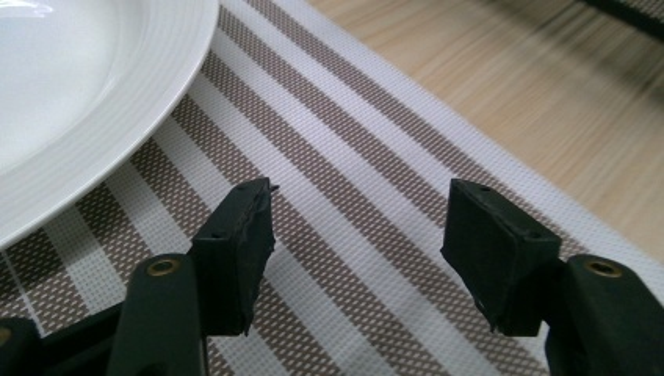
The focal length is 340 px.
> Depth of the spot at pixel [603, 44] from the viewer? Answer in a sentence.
The spot at pixel [603, 44] sits about 17.7 cm away.
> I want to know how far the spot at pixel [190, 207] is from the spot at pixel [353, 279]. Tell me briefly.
Close to 6.1 cm.
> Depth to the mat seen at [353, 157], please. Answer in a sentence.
The depth is 13.2 cm.
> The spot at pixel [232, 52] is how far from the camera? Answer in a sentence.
The camera is 15.8 cm from the spot at pixel [232, 52].
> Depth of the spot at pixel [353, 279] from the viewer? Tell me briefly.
Estimated at 10.9 cm.
